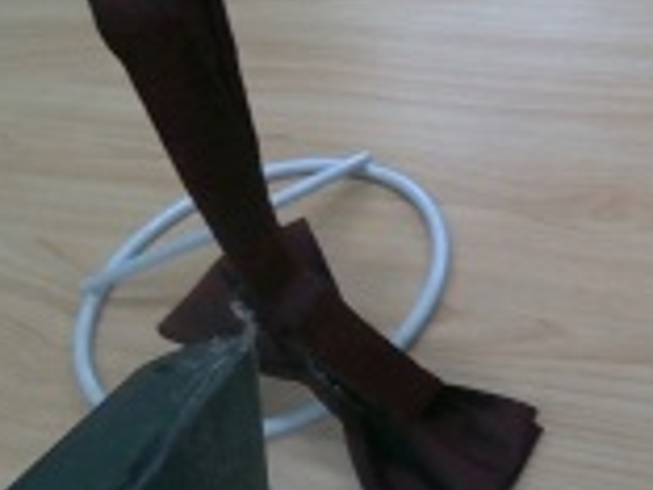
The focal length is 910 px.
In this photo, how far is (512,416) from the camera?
0.844ft

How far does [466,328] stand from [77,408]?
0.135 m

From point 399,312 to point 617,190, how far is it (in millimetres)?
92

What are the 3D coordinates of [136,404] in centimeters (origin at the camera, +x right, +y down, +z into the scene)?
(-1.7, 1.5, 8.7)

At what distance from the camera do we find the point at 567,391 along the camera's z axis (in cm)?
26.3

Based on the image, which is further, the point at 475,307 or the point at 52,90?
the point at 52,90

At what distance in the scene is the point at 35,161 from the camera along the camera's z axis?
18.11 inches

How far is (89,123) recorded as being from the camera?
18.49 inches

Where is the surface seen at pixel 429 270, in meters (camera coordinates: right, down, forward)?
(0.036, 0.009, 0.320)

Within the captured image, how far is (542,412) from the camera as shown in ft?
0.858

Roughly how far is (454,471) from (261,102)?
24.0 cm

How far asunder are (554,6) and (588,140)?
106 millimetres

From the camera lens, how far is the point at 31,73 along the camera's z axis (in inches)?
20.80

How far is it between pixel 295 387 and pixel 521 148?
133mm

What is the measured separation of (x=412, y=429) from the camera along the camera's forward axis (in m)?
0.256

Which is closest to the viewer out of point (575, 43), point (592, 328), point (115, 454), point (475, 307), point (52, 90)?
point (115, 454)

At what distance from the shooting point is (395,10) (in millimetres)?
468

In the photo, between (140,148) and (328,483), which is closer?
(328,483)

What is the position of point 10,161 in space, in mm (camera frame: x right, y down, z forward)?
(-141, -37, 467)

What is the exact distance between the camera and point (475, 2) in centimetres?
45.0

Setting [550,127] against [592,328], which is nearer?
[592,328]

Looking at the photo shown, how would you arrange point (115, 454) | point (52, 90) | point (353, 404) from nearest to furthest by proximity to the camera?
point (115, 454) → point (353, 404) → point (52, 90)

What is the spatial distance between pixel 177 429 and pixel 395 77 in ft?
1.165
